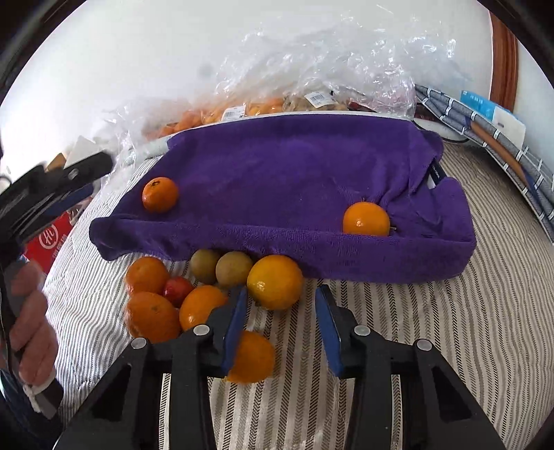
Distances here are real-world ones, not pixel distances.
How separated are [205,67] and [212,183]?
12.88 inches

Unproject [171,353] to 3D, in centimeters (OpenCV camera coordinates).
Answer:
(-4.0, 4.3, 6.2)

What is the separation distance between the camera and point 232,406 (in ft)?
0.306

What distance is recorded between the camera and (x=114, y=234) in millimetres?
173

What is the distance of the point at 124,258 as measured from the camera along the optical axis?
18.8cm

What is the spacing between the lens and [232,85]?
0.348 m

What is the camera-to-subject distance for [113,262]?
188 millimetres

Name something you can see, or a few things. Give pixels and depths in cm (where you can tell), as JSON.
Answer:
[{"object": "orange", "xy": [366, 219], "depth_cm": 13.0}, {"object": "purple towel", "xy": [294, 173], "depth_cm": 21.4}, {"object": "small red fruit", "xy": [177, 290], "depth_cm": 13.2}, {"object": "mandarin", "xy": [160, 194], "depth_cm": 19.5}, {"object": "red box", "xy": [48, 239]}]

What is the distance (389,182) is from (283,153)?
12.9 cm

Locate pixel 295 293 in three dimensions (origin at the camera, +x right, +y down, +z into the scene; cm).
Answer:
(0.8, 3.3, 11.7)

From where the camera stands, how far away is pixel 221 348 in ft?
0.215

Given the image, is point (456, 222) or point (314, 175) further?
point (314, 175)

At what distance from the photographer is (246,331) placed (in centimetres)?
10.6

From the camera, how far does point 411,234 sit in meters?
0.139

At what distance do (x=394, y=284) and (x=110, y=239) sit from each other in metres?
0.264

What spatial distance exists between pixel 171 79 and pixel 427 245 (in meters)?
0.558

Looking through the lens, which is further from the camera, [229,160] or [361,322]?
[229,160]

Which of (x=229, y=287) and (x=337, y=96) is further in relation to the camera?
(x=337, y=96)
